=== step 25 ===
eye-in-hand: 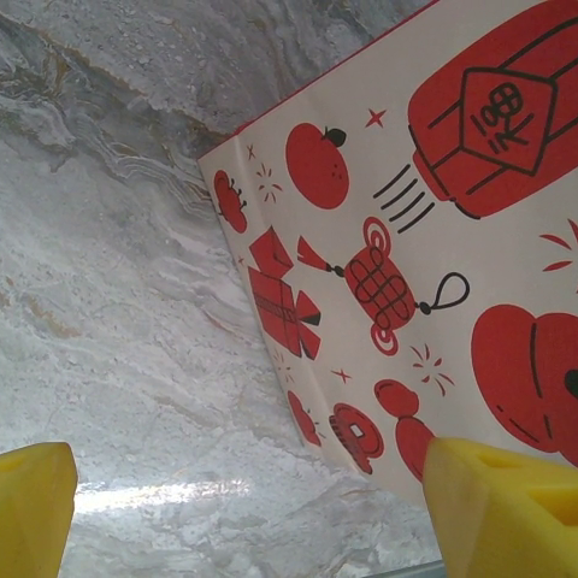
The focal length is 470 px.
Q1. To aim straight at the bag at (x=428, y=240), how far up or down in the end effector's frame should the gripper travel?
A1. It's 0.012 metres up.

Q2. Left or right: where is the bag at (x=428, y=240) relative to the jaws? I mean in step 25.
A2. Confirmed: right.

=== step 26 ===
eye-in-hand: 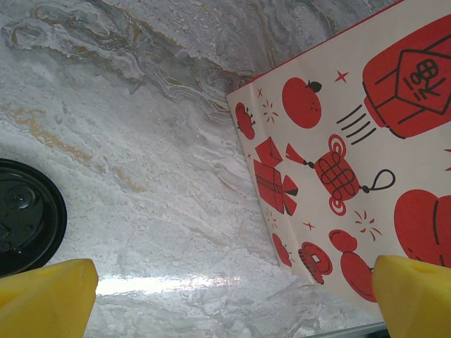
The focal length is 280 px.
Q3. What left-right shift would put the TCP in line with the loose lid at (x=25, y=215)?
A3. It's 0.159 metres to the left.

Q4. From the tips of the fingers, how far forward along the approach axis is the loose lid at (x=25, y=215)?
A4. Something like 0.103 metres.

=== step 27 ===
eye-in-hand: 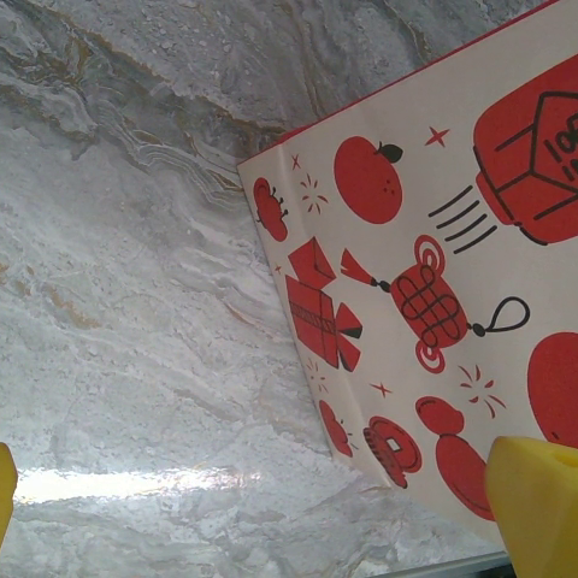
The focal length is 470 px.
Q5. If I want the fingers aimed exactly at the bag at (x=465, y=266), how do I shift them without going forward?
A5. Move 0.080 metres to the right and 0.005 metres up to align with the bag at (x=465, y=266).

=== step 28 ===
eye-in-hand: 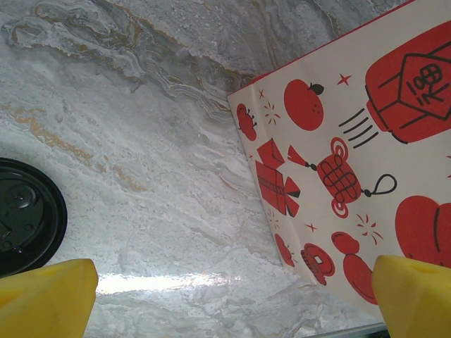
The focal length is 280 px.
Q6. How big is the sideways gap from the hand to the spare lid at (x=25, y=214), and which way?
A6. Estimate: 0.158 metres to the left.

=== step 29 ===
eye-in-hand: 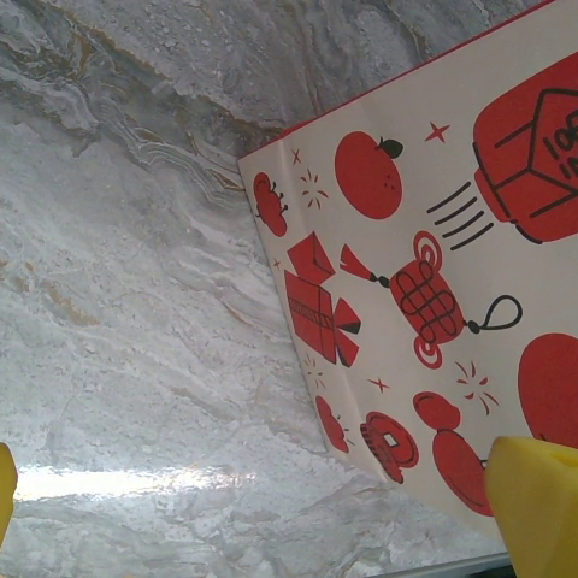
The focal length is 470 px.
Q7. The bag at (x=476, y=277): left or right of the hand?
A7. For the bag at (x=476, y=277), it's right.

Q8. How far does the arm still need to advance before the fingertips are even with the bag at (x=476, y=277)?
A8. Roughly 0.090 metres ahead of the tips.

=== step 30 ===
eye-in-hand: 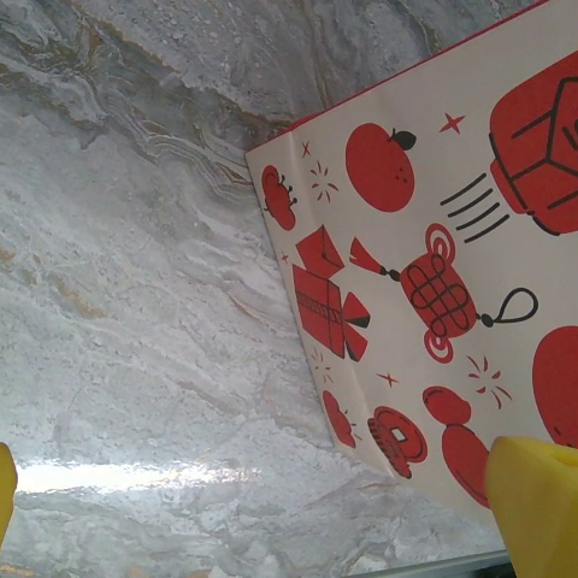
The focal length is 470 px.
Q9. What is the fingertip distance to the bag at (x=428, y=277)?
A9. About 0.135 metres straight-line.

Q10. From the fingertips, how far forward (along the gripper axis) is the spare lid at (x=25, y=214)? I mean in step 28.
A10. Roughly 0.103 metres ahead of the tips.

